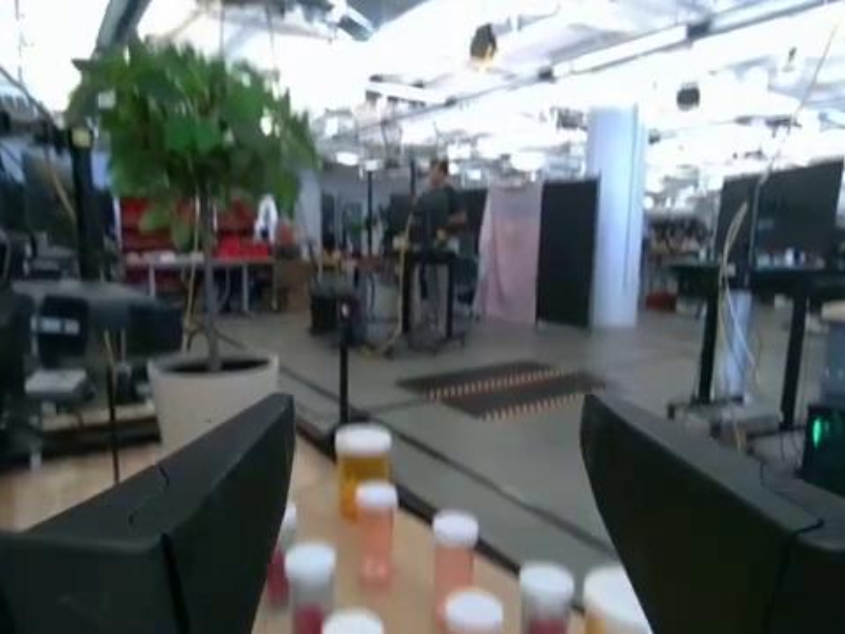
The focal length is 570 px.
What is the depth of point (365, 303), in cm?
569.5
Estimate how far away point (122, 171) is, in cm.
58.2
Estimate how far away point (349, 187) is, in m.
5.651
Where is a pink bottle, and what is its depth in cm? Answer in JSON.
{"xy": [377, 501], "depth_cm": 37.5}
